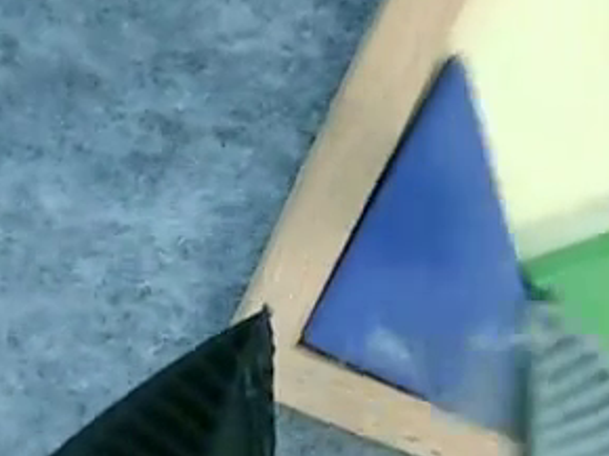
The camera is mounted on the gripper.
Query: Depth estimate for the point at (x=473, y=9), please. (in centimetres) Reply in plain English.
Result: From the lens, the point at (x=473, y=9) is about 13.4cm away.
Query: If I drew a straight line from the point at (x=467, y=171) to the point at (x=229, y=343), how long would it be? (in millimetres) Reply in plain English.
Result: The actual distance between the point at (x=467, y=171) and the point at (x=229, y=343) is close to 44mm.
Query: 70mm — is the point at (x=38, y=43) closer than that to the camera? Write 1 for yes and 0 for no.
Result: 0
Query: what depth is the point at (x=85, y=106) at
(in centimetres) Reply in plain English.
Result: Looking through the camera, the point at (x=85, y=106) is about 14.2cm away.
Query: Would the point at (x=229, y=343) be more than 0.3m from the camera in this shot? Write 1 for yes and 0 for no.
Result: 0
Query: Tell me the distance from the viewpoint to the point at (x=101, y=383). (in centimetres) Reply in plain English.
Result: In this image, the depth of the point at (x=101, y=383) is roughly 15.8cm.
